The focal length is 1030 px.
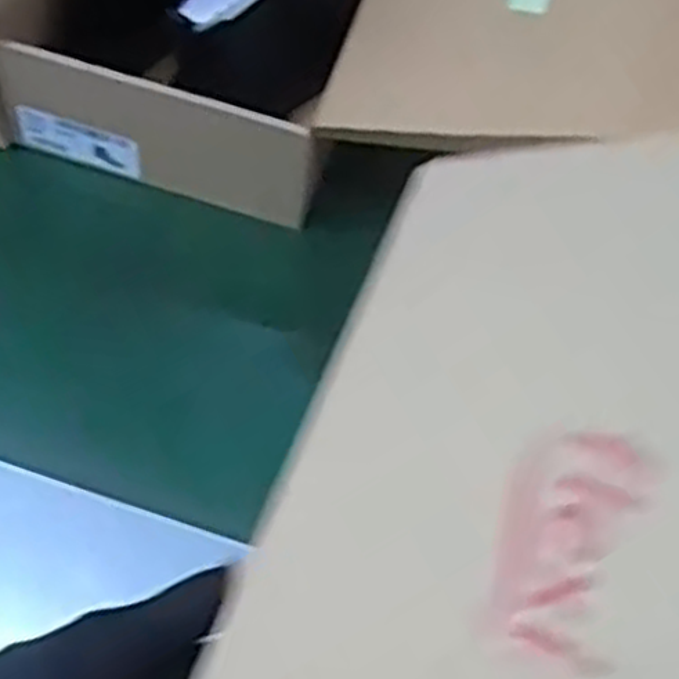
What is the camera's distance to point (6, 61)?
724 millimetres

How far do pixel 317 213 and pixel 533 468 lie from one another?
47.8 centimetres

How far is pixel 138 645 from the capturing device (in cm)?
39.5

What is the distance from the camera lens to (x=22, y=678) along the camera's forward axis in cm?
38.2

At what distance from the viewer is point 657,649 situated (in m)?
0.31

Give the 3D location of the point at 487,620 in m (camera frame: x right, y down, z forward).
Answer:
(0.045, 0.086, 0.344)

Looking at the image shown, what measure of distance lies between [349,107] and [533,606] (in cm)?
46.0

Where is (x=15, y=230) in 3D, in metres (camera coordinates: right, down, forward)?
(-0.254, -0.085, 0.790)

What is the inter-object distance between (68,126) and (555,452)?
1.783 feet

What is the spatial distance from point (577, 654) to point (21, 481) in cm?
43.7

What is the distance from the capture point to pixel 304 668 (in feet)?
1.22

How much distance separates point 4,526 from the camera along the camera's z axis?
2.162 ft

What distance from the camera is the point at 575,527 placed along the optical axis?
0.34m

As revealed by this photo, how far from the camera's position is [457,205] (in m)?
0.46

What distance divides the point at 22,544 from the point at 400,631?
1.233 feet

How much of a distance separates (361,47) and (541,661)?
1.683 feet

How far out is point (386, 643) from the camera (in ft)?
1.18

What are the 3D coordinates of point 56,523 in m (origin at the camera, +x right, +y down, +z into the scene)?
(-0.181, 0.117, 0.665)
